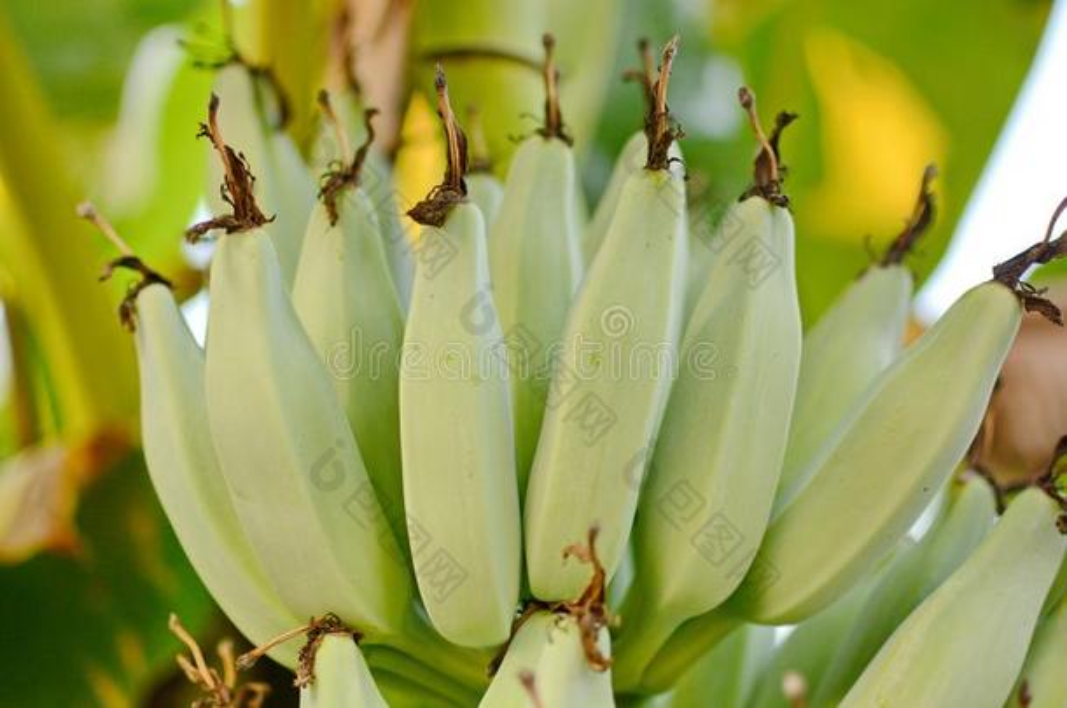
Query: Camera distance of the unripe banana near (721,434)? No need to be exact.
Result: Depth: 56 centimeters.
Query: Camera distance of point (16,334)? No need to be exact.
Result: Depth: 81 centimeters.
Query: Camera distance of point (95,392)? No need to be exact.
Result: Depth: 76 centimeters.
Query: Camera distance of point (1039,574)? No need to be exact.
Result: Depth: 56 centimeters.
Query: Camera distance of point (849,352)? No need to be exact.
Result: Depth: 64 centimeters.
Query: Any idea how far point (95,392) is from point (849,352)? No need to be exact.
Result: Roughly 27 centimeters.
